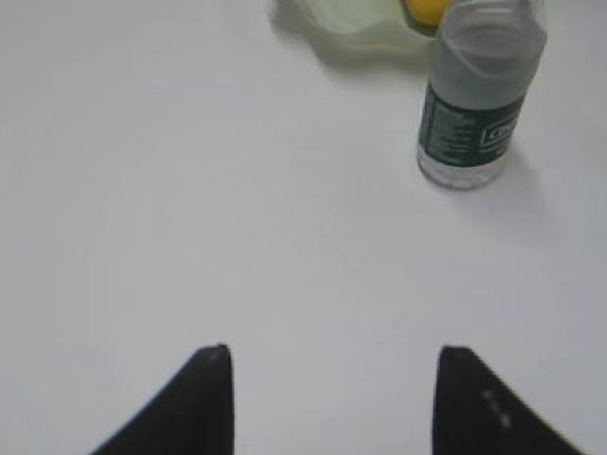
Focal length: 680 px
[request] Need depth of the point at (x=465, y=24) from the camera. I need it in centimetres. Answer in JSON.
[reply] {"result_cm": 34.2}
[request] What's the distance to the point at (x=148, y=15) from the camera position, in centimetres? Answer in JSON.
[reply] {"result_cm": 53.8}
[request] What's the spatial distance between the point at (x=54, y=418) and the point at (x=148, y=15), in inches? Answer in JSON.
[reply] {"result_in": 12.7}
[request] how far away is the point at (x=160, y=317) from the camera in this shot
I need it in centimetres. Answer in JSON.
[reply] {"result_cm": 38.7}
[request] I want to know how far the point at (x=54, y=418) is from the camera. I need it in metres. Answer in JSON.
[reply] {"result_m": 0.356}
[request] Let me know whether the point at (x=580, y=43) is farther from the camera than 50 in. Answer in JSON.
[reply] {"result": false}
